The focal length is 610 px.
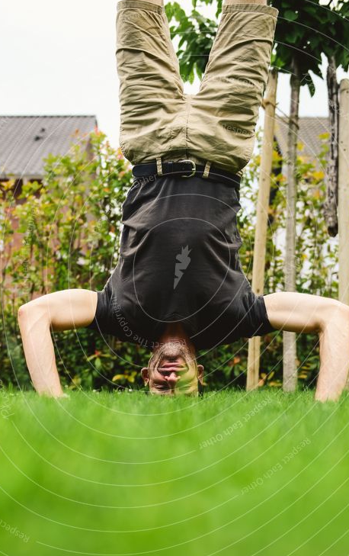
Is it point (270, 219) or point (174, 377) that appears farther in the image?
point (270, 219)

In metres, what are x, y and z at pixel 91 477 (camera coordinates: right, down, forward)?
(-0.22, 0.52, 1.61)

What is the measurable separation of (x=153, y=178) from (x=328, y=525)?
264 cm

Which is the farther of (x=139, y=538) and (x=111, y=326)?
(x=111, y=326)

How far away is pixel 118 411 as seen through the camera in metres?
2.42

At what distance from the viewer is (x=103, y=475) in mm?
1632

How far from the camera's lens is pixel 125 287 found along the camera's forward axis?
140 inches

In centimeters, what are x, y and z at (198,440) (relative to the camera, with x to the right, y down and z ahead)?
(8, 52, 194)

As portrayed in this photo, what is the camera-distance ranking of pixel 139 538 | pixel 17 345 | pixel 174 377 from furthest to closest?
pixel 17 345 → pixel 174 377 → pixel 139 538

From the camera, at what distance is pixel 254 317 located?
142 inches

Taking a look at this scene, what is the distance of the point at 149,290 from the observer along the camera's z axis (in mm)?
3515

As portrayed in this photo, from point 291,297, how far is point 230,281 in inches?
14.8

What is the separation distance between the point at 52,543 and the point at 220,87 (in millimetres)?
3069

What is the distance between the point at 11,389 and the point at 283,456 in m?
2.21

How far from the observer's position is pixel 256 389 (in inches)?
178

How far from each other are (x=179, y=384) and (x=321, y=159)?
3.84m

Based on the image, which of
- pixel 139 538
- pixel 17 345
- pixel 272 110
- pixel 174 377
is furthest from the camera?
pixel 17 345

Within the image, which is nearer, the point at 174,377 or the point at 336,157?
the point at 174,377

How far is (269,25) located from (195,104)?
661 mm

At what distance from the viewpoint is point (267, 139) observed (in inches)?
193

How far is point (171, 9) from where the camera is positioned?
4911 millimetres

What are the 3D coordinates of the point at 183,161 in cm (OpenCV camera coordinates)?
(5, -69, 364)

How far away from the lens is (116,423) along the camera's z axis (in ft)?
6.85
